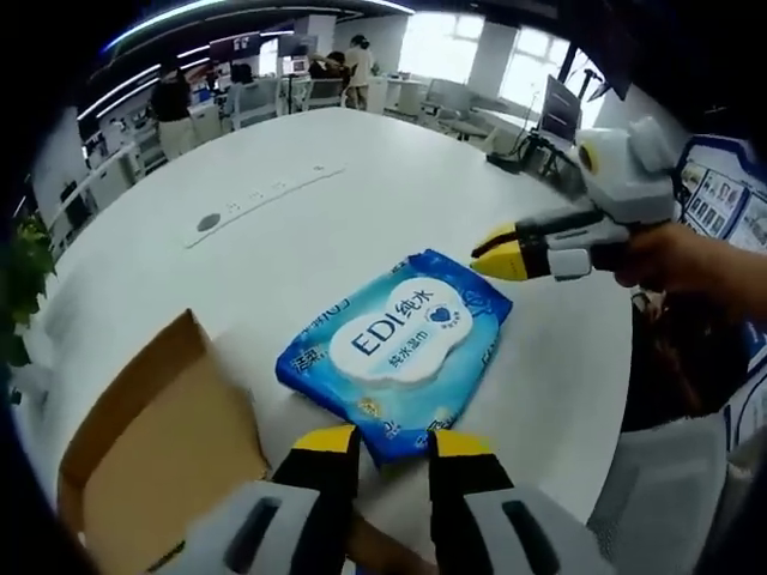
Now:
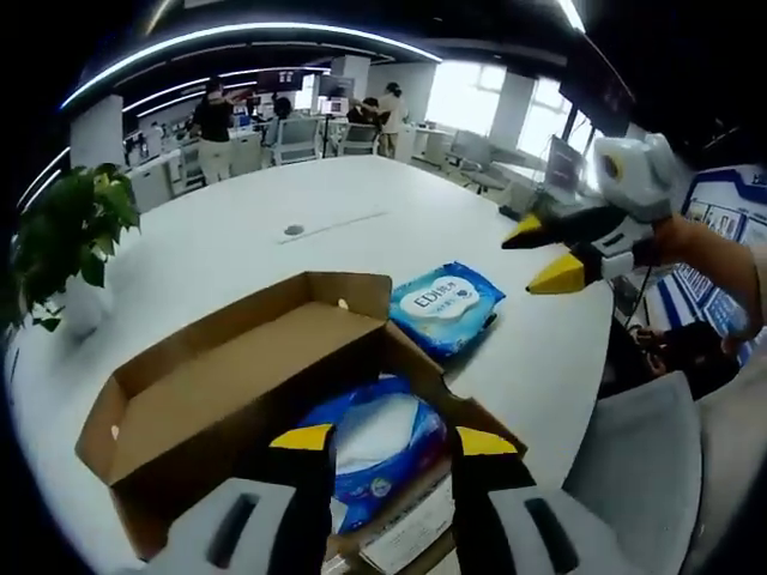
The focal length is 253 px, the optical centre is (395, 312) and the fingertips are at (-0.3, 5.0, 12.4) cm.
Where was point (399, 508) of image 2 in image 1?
out of view
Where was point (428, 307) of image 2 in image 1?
[377, 354]
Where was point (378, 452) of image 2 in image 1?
out of view
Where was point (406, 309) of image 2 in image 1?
[338, 363]
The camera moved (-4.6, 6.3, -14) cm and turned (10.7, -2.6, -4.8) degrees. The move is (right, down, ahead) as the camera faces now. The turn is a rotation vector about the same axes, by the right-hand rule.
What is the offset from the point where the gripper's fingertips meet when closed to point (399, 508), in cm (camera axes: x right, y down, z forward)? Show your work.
Match in image 1: out of view, so can't triangulate
Depth ≈ 13.9 cm
Right of the camera ≈ 0.3 cm
Down from the camera ≈ 13.8 cm
Offset = (right, down, depth) - fingertips = (0.3, 13.8, 13.9) - (-0.3, 5.0, 12.4) = (0.6, 8.8, 1.5) cm
Would closing now pinch that exact spot? no
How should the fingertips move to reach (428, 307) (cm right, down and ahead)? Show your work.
Match in image 1: (377, 354)
Lens distortion: small
With the camera's turn undone = (377, 354) rotated by (-10.7, 2.6, 4.8) degrees = (382, 403)
Disparity in y = 403 - 307 = 96 px
Pixels from centre = 403 - 312 = 91 px
Depth = (focal length · move down - pixels from centre · move ahead) / disparity = (253 · 6.3 - 91 · (-14)) / 96 = (1593.9 - (-1274)) / 96 = 2867.9 / 96 = 29.9 cm
Right of the camera = (x - centre x) · depth / focal length = (428 - 395) · 29.9 / 253 = 3.9 cm
Down from the camera = (y - centre y) · depth / focal length = (307 - 312) · 29.9 / 253 = -0.6 cm
Offset = (right, down, depth) - fingertips = (3.9, -0.6, 29.9) - (-0.3, 5.0, 12.4) = (4.2, -5.6, 17.5) cm
Would closing now pinch that exact spot? no
